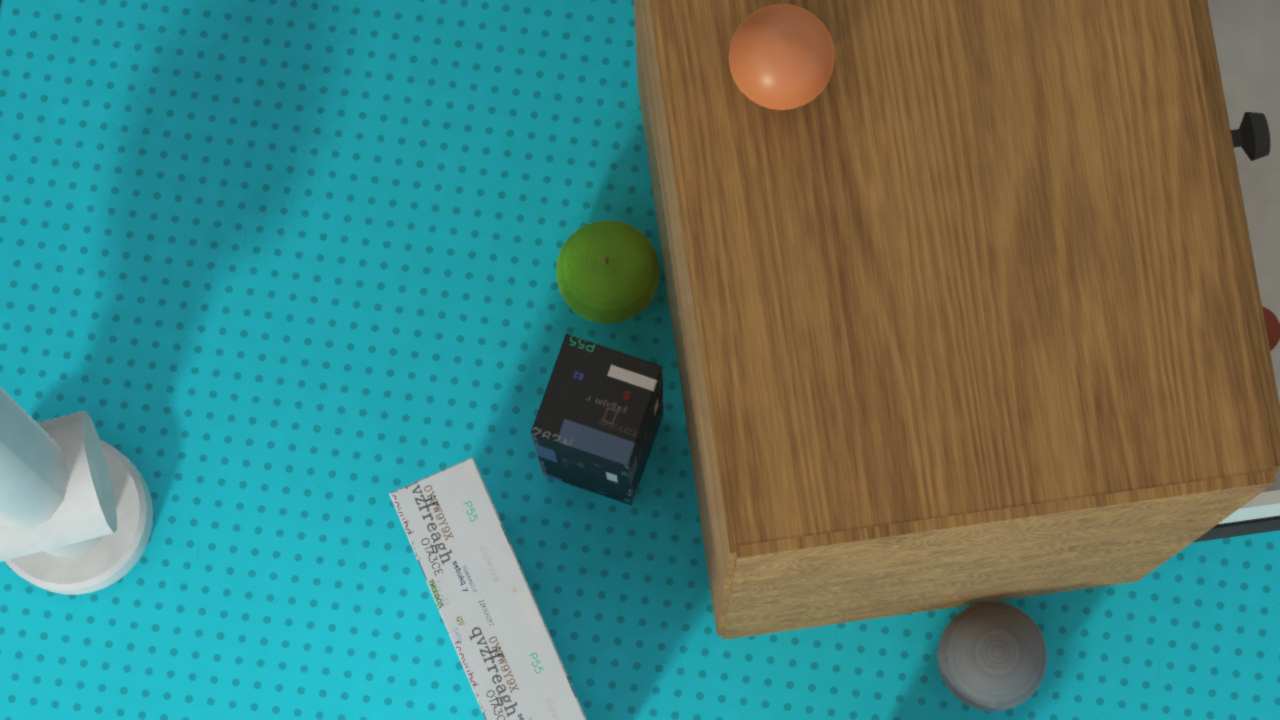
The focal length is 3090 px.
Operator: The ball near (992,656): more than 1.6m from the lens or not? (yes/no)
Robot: yes
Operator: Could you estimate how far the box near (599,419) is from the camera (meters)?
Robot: 1.96m
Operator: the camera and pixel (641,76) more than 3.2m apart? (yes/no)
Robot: no
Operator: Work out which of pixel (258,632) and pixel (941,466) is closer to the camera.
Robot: pixel (941,466)
